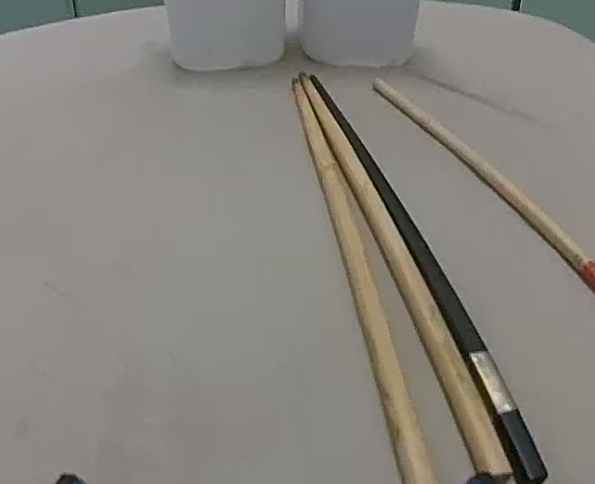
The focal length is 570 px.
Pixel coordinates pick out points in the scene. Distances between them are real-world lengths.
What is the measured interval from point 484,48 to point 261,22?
0.159m

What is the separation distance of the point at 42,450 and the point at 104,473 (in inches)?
0.76

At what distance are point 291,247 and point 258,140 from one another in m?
0.076

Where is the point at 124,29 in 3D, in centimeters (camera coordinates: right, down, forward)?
(-12.5, -16.2, 39.1)

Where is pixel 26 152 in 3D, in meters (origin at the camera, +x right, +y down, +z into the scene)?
(-0.128, -0.047, 0.249)

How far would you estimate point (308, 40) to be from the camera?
0.321 meters

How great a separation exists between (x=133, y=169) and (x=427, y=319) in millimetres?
138

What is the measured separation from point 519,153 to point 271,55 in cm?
15.2

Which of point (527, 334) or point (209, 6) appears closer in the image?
point (527, 334)

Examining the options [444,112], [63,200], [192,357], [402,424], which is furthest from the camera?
[444,112]

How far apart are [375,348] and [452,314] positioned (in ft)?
0.090

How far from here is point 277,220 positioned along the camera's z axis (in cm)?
20.2

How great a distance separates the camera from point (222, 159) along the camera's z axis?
0.773 ft

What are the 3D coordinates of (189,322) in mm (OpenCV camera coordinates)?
(-31, 23, 163)

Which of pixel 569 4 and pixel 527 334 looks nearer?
pixel 527 334

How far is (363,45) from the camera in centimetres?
31.5

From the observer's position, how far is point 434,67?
329 millimetres

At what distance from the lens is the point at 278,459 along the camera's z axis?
0.128 meters

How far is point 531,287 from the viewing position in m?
0.177

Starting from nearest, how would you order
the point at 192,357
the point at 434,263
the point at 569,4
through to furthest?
the point at 192,357 → the point at 434,263 → the point at 569,4

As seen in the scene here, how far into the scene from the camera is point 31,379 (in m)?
0.146

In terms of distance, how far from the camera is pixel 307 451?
5.11 inches
